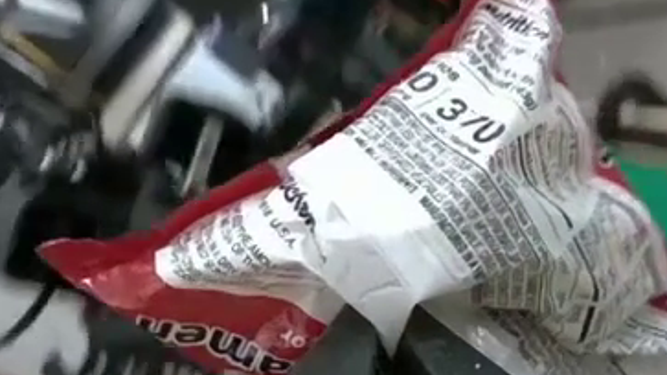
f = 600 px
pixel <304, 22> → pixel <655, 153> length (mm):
3794
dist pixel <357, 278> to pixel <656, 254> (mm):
77
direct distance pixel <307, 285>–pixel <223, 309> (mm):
18
